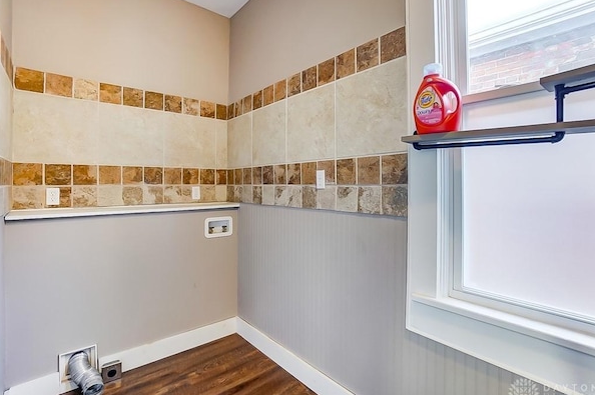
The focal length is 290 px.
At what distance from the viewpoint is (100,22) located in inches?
67.7

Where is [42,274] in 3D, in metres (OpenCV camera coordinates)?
(-1.33, 0.40, 1.51)

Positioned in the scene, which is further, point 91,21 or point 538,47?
point 91,21

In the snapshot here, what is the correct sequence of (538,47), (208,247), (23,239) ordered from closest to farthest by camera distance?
1. (538,47)
2. (23,239)
3. (208,247)

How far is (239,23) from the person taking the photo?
2153mm

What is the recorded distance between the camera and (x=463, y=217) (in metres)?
1.02

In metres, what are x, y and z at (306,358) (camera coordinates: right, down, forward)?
(0.05, 0.91, 1.64)

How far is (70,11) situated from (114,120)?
0.62m

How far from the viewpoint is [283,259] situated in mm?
1767

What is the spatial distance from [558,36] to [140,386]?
2355 millimetres

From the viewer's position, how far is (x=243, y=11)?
211 centimetres

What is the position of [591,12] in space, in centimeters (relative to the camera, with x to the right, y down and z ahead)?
(81, -51, 77)

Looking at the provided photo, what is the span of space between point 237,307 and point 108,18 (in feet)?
6.93

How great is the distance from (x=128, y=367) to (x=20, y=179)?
1.22 meters

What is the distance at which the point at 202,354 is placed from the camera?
1916 millimetres

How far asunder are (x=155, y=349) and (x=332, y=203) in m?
1.48

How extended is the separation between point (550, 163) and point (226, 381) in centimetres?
181

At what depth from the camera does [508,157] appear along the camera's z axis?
3.08 feet

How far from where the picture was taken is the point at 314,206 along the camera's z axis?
1552mm

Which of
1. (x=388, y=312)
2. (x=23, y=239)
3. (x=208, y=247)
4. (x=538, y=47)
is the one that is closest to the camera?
(x=538, y=47)

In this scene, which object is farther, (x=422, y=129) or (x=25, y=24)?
(x=25, y=24)

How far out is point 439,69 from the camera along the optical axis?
91cm
